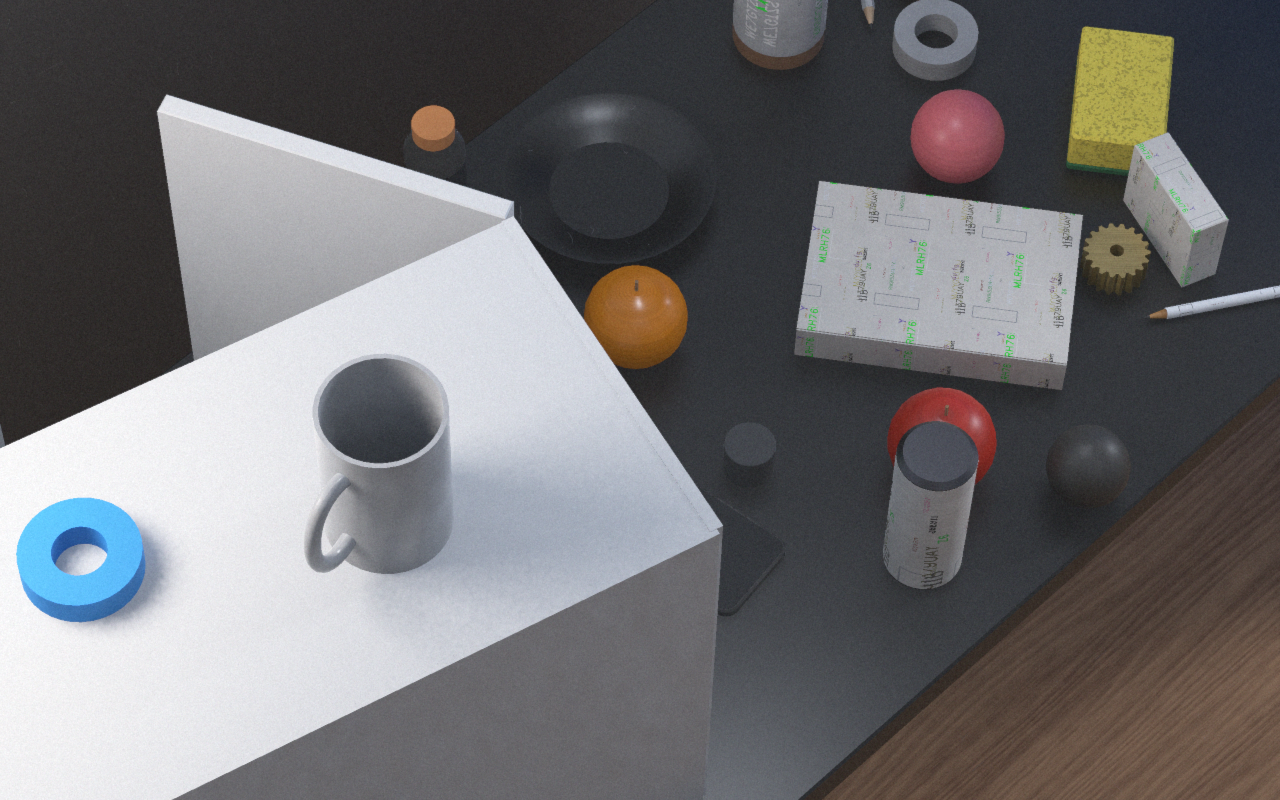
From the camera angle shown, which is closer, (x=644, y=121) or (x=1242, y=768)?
(x=644, y=121)

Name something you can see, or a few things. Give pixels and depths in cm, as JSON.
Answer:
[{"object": "sponge", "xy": [1118, 97], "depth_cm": 275.2}, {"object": "gear", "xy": [1115, 259], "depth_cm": 269.5}]

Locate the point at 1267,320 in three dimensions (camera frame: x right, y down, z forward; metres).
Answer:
(0.440, -0.056, 2.696)

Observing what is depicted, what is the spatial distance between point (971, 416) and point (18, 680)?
2.382ft

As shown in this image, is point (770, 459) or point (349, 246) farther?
point (770, 459)

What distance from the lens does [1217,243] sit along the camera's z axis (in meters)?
2.681

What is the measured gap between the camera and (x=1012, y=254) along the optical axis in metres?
2.685

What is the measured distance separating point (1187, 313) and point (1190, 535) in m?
0.767

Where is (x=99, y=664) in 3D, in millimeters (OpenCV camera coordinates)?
(-302, 148, 2150)

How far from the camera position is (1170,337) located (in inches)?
105.77

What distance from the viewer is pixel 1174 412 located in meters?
2.653

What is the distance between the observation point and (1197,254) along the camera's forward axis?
8.794ft

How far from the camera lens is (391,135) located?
3.262 m

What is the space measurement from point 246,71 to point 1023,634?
867 mm

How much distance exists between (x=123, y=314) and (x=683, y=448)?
26.62 inches

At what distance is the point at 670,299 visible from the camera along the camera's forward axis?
2.626 m

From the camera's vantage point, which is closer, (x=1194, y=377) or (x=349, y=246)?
(x=349, y=246)

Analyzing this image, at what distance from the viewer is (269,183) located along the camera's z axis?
2383 mm
